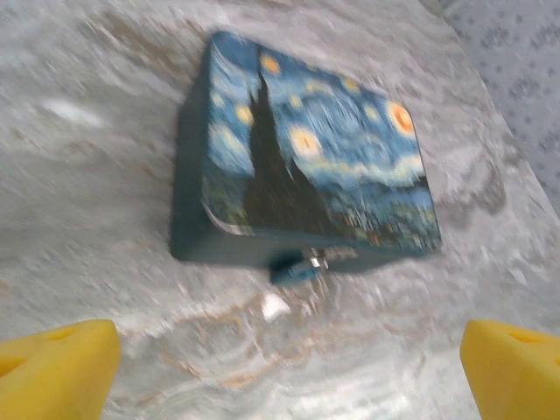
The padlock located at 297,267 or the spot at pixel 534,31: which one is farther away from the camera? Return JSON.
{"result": "spot at pixel 534,31"}

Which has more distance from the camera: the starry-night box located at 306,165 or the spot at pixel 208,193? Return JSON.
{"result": "starry-night box located at 306,165"}

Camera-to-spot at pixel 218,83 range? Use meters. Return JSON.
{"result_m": 0.184}

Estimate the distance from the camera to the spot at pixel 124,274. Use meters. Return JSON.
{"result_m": 0.194}

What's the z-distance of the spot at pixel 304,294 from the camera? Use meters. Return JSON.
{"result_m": 0.256}

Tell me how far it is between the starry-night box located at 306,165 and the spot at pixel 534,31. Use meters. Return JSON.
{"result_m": 0.644}

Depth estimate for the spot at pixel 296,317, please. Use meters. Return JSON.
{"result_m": 0.245}

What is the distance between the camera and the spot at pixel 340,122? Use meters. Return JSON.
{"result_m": 0.231}

